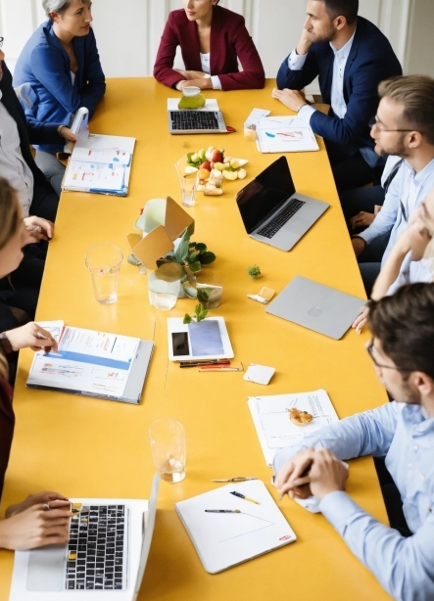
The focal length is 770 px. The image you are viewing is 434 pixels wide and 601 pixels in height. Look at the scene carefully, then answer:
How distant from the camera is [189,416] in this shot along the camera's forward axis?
6.27 ft

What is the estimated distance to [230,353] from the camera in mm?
2099

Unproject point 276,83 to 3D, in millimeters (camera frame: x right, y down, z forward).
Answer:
(300, -1088, 3846)

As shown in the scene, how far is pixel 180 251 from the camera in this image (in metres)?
2.31

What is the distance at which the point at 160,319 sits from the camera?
7.38ft

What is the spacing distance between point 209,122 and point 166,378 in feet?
5.67

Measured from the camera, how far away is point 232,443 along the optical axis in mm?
1836

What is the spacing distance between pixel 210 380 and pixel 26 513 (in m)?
0.63

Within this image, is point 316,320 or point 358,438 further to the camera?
point 316,320

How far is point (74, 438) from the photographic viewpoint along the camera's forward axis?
6.01 ft

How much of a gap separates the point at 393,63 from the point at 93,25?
2463 millimetres

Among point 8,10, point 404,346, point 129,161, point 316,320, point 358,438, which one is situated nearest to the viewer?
point 404,346

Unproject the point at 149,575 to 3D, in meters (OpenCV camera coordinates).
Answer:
(-0.14, 0.55, 1.54)

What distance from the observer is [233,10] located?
504 cm

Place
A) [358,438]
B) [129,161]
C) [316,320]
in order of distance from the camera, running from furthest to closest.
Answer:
1. [129,161]
2. [316,320]
3. [358,438]

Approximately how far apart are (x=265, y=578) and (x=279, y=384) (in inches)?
23.3

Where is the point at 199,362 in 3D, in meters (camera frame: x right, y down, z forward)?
(-0.05, 0.17, 2.08)

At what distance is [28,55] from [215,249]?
1511 mm

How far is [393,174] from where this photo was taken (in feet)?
9.67

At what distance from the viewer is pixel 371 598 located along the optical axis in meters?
1.50

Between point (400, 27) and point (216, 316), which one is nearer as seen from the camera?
point (216, 316)

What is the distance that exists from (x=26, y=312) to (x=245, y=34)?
195cm

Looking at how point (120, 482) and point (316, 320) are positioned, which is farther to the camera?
point (316, 320)
